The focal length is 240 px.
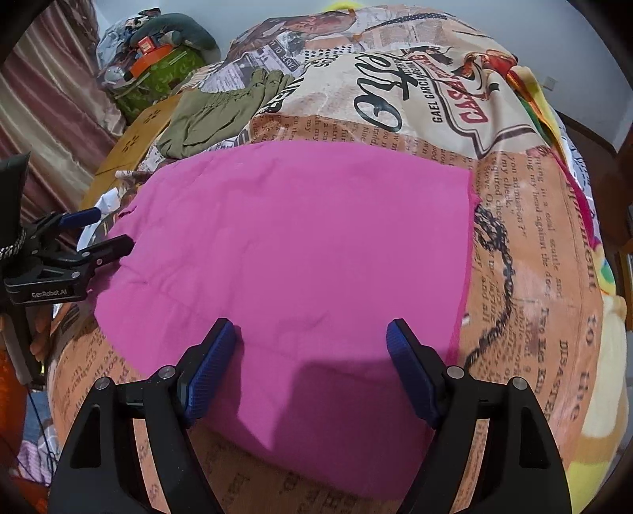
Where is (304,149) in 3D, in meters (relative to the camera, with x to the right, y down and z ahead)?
(-0.005, -0.101, 0.202)

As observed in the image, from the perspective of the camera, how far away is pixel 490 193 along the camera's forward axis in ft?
0.603

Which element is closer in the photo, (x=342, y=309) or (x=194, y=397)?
(x=194, y=397)

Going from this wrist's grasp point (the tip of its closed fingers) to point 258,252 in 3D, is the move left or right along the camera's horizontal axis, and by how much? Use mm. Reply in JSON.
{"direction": "left", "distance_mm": 31}

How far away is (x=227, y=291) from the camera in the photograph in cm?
12.6

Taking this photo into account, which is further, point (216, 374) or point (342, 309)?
point (342, 309)

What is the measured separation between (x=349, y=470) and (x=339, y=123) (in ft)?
0.935

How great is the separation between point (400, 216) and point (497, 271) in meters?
0.100

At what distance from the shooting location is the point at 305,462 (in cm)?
7.7

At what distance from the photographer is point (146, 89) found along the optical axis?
0.978 metres

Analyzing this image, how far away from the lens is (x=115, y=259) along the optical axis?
0.498 feet

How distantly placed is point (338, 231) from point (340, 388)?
0.088 meters

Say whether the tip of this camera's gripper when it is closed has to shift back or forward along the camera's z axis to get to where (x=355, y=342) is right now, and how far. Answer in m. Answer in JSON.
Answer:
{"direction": "back", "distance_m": 0.023}

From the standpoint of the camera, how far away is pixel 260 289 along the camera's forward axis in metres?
0.126

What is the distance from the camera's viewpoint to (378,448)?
7.6cm

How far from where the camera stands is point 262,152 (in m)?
0.205

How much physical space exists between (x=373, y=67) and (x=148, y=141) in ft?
2.011

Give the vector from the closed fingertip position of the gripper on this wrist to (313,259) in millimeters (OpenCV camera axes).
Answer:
(1, -38, 5)

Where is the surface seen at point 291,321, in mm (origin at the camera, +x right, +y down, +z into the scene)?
(-9, 28, 114)

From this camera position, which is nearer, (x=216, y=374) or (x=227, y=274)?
(x=216, y=374)

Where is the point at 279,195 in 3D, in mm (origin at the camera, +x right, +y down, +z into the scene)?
(-22, -47, 169)

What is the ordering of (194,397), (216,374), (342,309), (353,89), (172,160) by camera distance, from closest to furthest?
(194,397), (216,374), (342,309), (353,89), (172,160)

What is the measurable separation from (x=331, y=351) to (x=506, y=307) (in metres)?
0.134

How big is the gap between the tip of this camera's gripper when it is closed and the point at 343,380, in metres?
0.039

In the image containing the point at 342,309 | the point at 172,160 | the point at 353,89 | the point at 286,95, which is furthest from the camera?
the point at 172,160

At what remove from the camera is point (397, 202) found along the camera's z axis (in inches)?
6.04

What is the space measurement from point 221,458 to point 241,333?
0.214 ft
